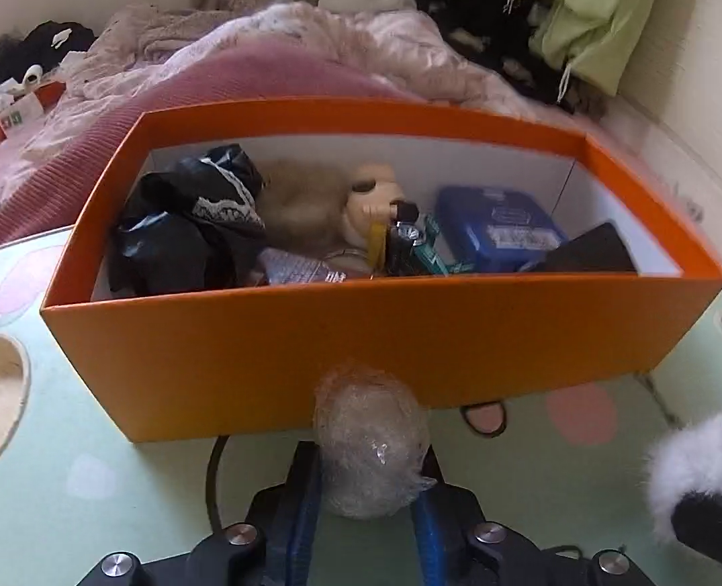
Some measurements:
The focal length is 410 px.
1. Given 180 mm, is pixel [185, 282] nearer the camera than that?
Yes
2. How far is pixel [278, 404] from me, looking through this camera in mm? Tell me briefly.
Approximately 114 mm.
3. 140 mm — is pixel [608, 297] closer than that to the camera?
Yes
